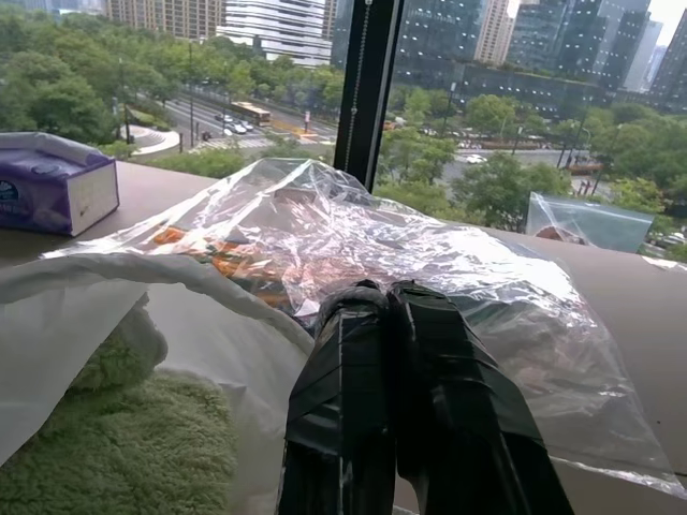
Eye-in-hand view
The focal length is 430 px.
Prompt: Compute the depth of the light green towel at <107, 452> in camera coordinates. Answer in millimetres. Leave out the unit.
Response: 151

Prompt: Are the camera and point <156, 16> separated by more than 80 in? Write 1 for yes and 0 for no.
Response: 0

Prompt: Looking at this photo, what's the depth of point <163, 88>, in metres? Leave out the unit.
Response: 0.969

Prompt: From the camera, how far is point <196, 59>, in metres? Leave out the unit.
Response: 0.932

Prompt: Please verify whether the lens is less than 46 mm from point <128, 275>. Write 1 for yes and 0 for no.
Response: 0

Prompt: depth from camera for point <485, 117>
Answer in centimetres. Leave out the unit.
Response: 89.4

